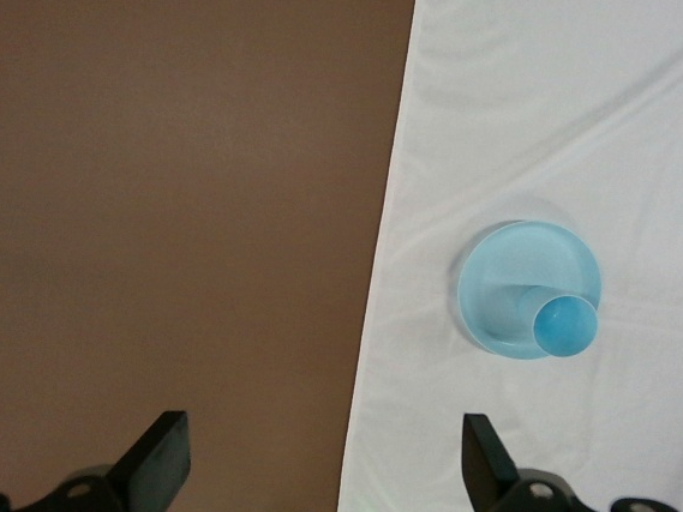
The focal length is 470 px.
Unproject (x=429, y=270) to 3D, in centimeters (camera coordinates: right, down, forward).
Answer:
(11.6, 1.9, 61.2)

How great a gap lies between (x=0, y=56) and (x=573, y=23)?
716 millimetres

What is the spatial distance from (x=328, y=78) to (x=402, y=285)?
28.1 centimetres

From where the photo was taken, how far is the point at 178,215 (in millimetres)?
622

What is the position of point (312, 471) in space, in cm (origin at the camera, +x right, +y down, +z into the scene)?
(-4.2, 31.3, 66.8)

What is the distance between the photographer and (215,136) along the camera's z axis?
60.3 centimetres

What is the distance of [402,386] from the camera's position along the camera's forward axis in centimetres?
63.9

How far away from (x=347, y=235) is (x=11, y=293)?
474 mm

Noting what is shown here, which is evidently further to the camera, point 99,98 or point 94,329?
point 94,329

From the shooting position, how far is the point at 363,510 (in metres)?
0.67

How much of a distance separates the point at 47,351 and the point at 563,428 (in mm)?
735

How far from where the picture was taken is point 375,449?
2.154ft

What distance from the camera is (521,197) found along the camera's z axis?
0.59m

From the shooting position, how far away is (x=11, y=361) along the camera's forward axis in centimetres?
66.7

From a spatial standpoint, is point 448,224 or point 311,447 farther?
point 311,447

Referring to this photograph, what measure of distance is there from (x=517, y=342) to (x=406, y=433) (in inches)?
7.93

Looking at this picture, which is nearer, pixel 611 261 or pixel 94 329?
pixel 611 261

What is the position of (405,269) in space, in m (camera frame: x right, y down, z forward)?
(0.084, 0.017, 0.613)

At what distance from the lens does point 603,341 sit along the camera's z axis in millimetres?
612

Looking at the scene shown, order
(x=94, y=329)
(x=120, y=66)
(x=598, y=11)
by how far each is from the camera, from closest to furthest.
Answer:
1. (x=598, y=11)
2. (x=120, y=66)
3. (x=94, y=329)

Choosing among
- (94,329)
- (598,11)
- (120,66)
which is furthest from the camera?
(94,329)

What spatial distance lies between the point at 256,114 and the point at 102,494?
0.55 meters

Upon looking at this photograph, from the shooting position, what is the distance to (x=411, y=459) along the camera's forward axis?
655 mm
